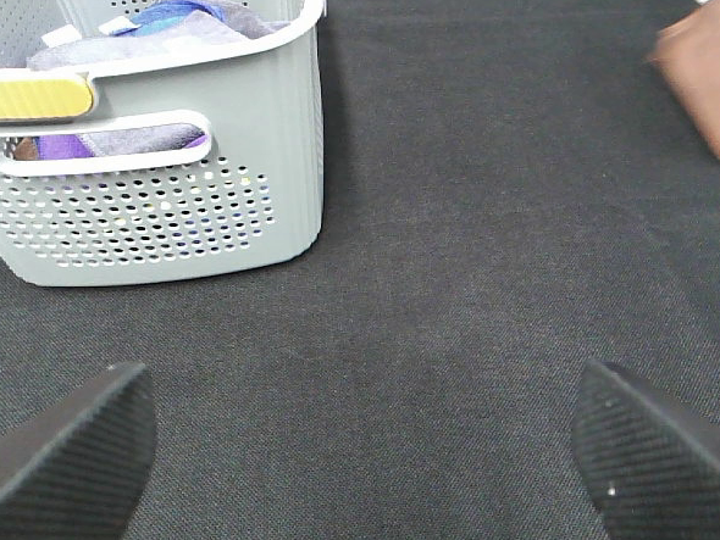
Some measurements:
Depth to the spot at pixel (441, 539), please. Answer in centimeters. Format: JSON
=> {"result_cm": 32.3}
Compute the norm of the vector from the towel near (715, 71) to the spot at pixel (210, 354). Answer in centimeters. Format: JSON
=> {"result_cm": 44.5}
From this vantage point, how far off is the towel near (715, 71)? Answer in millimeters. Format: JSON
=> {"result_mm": 478}
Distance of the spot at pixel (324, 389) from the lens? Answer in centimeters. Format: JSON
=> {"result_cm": 37.5}
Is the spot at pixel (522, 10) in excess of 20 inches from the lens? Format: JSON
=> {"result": true}
